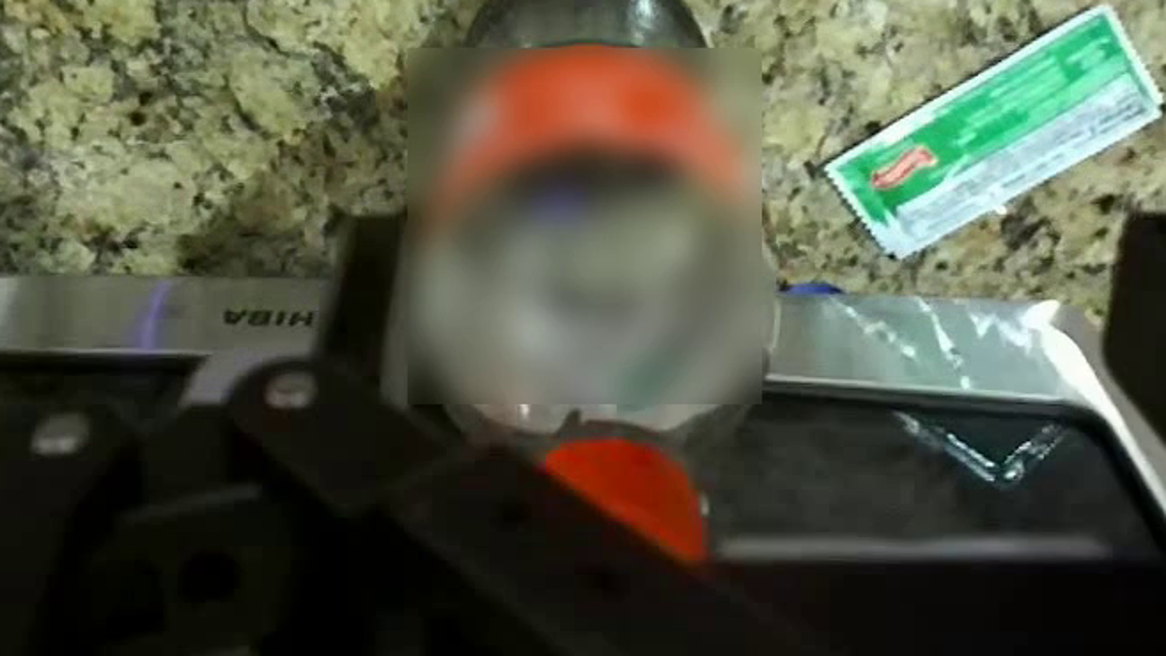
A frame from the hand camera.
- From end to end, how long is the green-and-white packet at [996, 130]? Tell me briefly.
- Approximately 3.8 inches.
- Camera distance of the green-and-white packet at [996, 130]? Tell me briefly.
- Depth: 15.7 inches.
